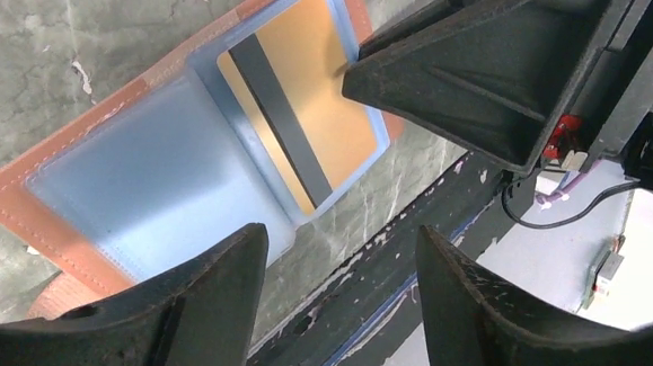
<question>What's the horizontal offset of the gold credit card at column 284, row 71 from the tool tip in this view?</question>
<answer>For the gold credit card at column 284, row 71: 3.1 cm to the left.</answer>
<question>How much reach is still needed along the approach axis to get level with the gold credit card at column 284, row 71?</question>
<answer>I'd say 6.3 cm.</answer>
